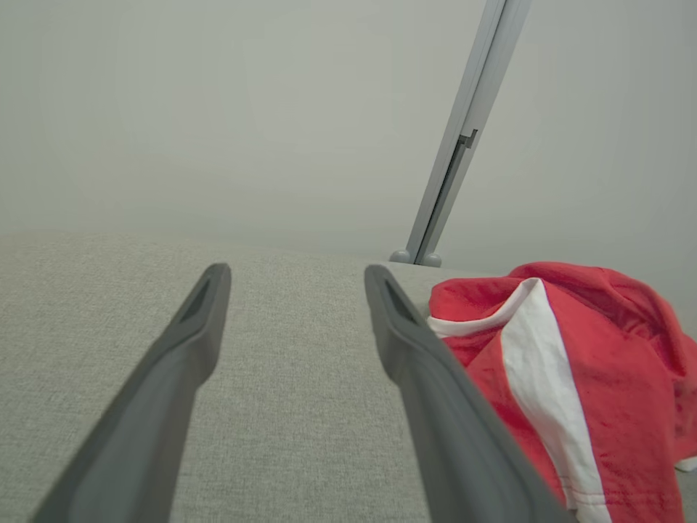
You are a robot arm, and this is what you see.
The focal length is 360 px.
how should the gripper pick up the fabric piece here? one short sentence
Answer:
Pinch a raised fold and lift slowly so the cloth doesn't slip out.
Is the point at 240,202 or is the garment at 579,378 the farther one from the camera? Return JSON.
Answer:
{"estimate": "point at 240,202"}
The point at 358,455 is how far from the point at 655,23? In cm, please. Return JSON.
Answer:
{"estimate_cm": 80.4}
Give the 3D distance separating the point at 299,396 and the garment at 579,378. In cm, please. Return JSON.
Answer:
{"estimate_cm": 17.3}
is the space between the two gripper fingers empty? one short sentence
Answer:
Yes, nothing is held between the fingers.
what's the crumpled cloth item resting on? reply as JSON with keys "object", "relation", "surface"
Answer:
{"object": "crumpled cloth item", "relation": "on", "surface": "grey fabric-like surface"}
